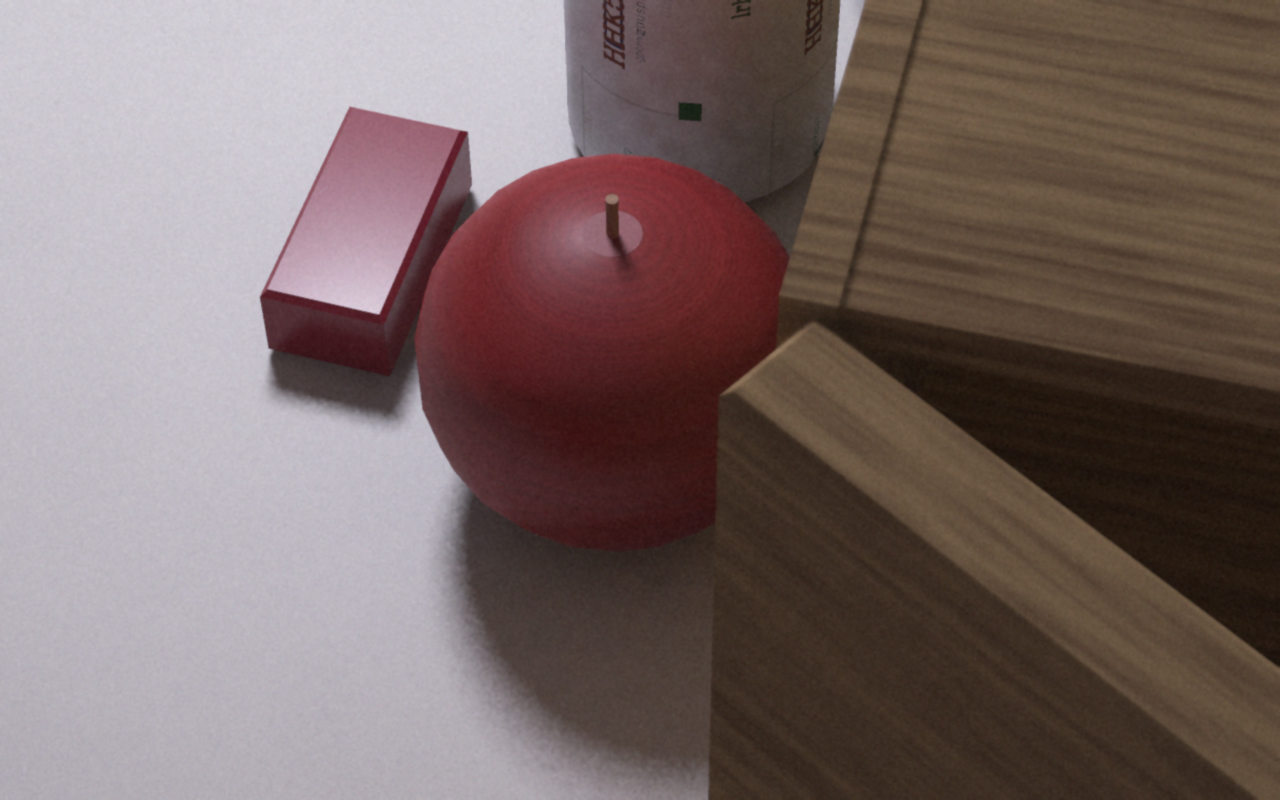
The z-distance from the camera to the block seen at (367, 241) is 64.3 centimetres.
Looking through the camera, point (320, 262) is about 63.9 centimetres away.
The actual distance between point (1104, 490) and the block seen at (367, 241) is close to 23.6 centimetres.
